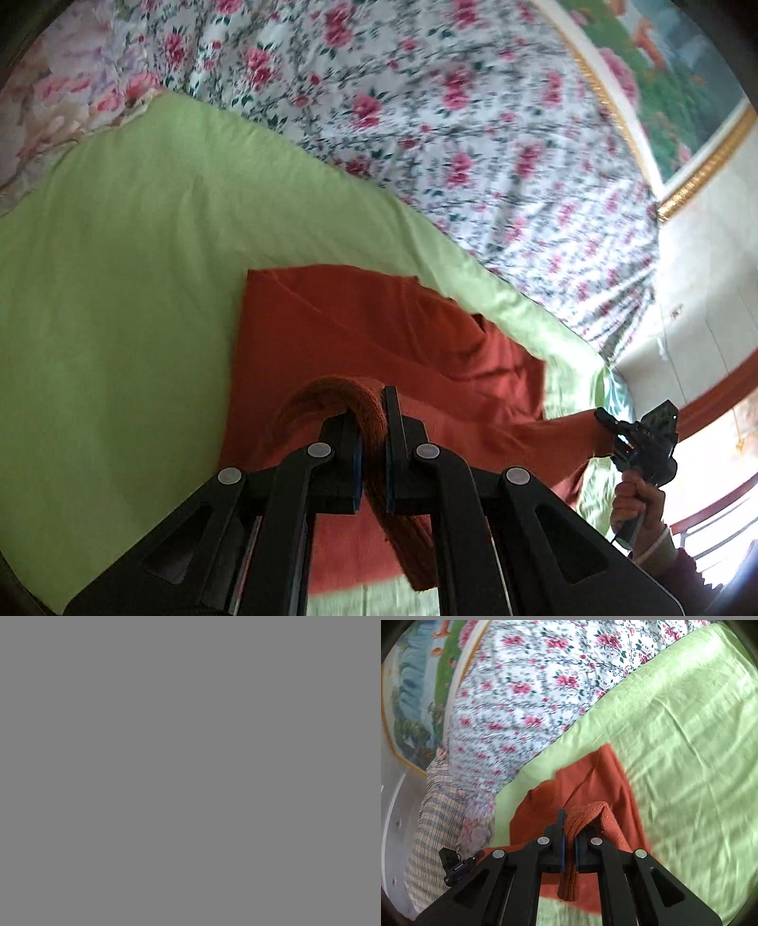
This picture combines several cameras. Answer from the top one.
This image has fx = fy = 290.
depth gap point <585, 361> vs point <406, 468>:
607 mm
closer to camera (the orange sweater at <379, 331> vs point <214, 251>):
point <214, 251>
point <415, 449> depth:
76 mm
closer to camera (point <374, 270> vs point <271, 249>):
point <271, 249>
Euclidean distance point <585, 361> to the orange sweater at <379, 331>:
730 mm
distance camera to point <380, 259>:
307 mm
